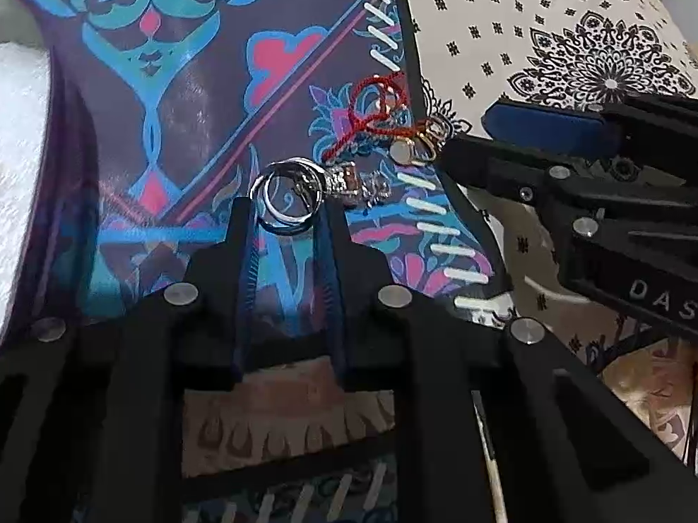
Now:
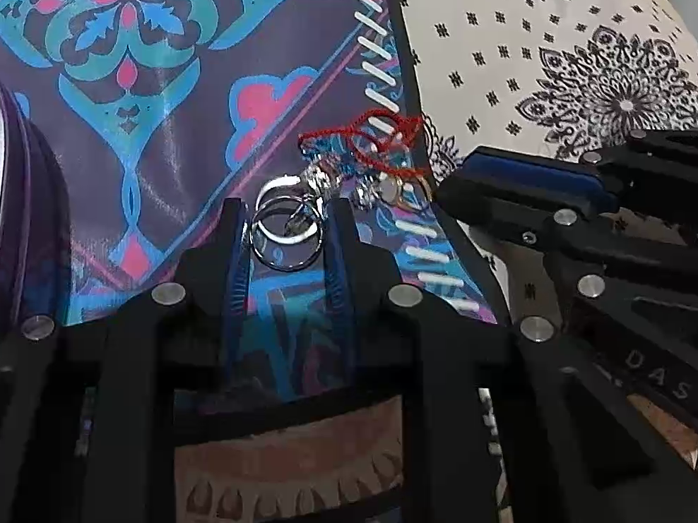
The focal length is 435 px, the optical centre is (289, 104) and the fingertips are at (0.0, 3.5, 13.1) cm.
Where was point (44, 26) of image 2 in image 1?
out of view
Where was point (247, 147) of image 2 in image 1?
[263, 94]
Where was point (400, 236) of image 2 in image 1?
[402, 187]
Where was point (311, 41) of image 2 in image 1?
[321, 4]
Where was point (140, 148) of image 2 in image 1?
[161, 90]
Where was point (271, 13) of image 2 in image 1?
out of view
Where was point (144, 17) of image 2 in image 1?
out of view
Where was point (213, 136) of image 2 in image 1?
[231, 82]
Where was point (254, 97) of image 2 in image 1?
[269, 49]
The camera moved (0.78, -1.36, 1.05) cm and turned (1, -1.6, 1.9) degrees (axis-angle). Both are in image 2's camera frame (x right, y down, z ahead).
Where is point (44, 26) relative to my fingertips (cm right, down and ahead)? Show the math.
Same point in image 1: out of view, so can't triangulate
Depth by eye ≈ 13.4 cm
Right of the camera ≈ -8.6 cm
Down from the camera ≈ -2.7 cm
From the fingertips = (right, down, depth) − fingertips = (-8.6, -2.7, 13.4) − (0.0, 3.5, 13.1) = (-8.6, -6.2, 0.3) cm
Between the fingers? no
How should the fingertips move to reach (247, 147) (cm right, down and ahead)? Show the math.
Same point in image 1: (263, 94)
Lens distortion: small
With the camera's turn undone = (263, 94) rotated by (-1, 1.6, -1.9) degrees = (275, 102)
Shift in y = 102 − 147 = -45 px
Pixels from centre = 102 − 104 = -2 px
Depth = (focal length × move down − pixels from centre × move ahead) ÷ shift = (435 × (-1.36) − (-2) × 1.05) ÷ (-45) = (-591.6 − (-2.1)) ÷ (-45) = -589.5 ÷ (-45) = 13.1 cm
Right of the camera = (x − centre x) × depth ÷ focal length = (247 − 289) × 13.1 ÷ 435 = -1.3 cm
Down from the camera = (y − centre y) × depth ÷ focal length = (147 − 104) × 13.1 ÷ 435 = 1.3 cm
From the fingertips = (right, down, depth) − fingertips = (-1.3, 1.3, 13.1) − (0.0, 3.5, 13.1) = (-1.3, -2.2, 0.0) cm
Between the fingers? no
